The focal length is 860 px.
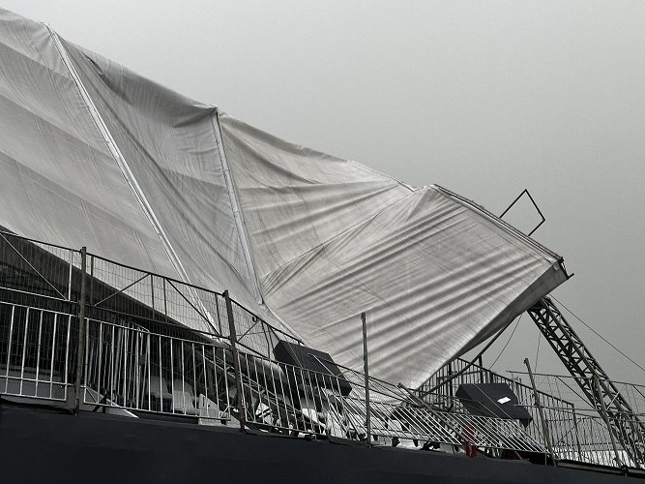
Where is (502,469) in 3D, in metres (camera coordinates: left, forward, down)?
(-2.72, 12.97, 3.44)

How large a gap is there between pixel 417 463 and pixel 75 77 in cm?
875

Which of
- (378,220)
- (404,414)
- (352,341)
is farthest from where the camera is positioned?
(378,220)

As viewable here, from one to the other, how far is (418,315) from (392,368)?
1599 mm

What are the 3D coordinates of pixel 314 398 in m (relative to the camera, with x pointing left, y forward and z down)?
(0.10, 11.50, 2.09)

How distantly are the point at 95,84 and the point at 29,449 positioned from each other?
31.2ft

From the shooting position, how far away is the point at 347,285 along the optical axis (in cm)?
1808

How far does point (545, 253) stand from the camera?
18986mm

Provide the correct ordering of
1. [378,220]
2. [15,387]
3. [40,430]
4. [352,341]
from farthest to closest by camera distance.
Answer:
1. [378,220]
2. [352,341]
3. [15,387]
4. [40,430]

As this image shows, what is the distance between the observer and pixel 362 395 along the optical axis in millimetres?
14459

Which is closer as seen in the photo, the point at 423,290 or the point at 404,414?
the point at 404,414

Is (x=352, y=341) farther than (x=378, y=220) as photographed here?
No

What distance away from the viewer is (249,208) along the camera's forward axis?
18.4m

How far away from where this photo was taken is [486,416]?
48.3ft

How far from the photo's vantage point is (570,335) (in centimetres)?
2415

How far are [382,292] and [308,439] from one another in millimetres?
8300

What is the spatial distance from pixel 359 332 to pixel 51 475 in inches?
394

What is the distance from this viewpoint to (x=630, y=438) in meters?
19.3

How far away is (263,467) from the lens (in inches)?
361

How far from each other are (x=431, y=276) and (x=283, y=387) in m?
7.19

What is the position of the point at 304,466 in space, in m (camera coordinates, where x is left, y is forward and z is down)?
(0.21, 9.65, 2.51)

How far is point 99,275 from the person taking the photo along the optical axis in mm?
10523

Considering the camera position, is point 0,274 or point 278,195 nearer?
point 0,274
